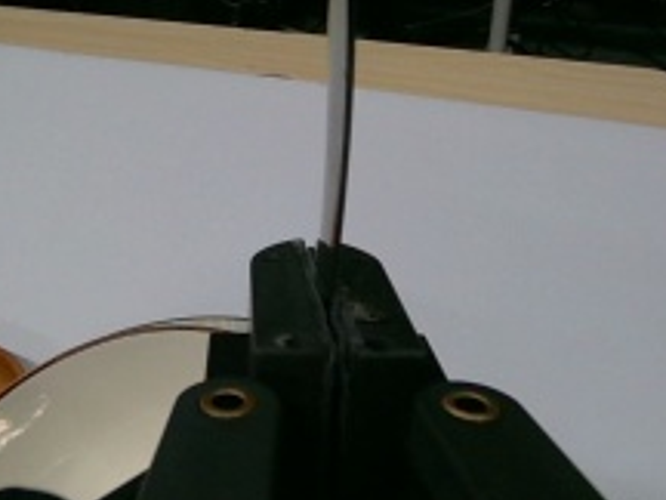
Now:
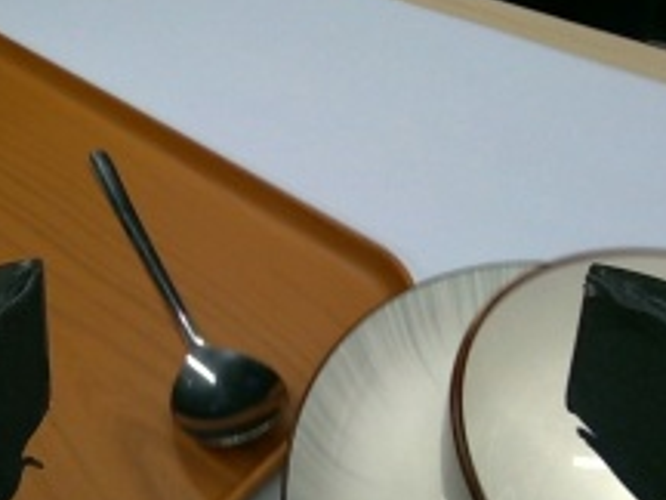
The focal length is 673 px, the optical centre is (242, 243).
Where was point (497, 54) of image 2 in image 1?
[158, 90]
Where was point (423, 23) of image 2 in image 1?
[93, 73]
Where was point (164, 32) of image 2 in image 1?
out of view
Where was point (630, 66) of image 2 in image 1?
[294, 63]
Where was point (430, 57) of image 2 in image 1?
[94, 111]
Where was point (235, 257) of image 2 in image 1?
out of view
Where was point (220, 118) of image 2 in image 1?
out of view
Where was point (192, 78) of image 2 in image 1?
out of view
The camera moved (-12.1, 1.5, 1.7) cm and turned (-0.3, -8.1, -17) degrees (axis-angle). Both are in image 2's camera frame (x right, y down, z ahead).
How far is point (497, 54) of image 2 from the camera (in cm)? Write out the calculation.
Same point in image 1: (158, 90)
Lens distortion: small
Without the rotation = (158, 90) rotated by (0.3, 8.1, 17) degrees = (301, 83)
Shift in x = 301 - 497 = -196 px
Pixels from centre = 301 - 242 = 59 px
Depth = (focal length × move right - pixels from centre × move ahead) / shift = (673 × (-12.1) - 59 × 1.7) / (-196) = (-8143.3 - 100.3) / (-196) = -8243.6 / (-196) = 42.1 cm
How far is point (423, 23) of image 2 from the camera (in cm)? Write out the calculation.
Same point in image 1: (93, 73)
Lens distortion: small
Without the rotation = (93, 73) rotated by (0.3, 8.1, 17) degrees = (244, 50)
Shift in x = 244 - 423 = -179 px
Pixels from centre = 244 - 242 = 2 px
Depth = (focal length × move right - pixels from centre × move ahead) / shift = (673 × (-12.1) - 2 × 1.7) / (-179) = (-8143.3 - 3.4) / (-179) = -8146.7 / (-179) = 45.5 cm
